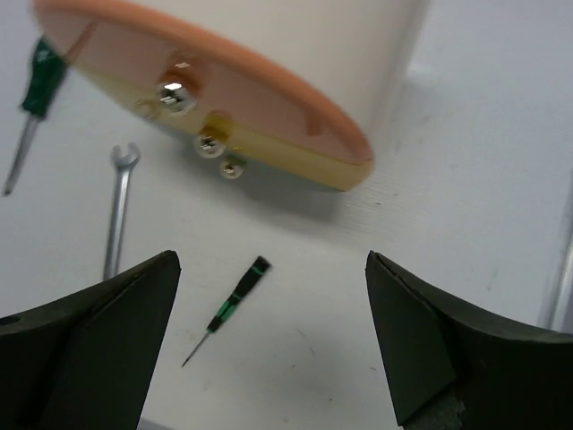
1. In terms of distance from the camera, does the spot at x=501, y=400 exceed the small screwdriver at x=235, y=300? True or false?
False.
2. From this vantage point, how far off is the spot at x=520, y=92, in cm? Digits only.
38.2
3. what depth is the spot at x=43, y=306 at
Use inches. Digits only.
3.4
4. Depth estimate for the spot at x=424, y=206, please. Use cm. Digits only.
37.8
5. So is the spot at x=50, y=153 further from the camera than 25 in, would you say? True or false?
False.
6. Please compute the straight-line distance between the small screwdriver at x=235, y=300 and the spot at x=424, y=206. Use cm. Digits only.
22.8
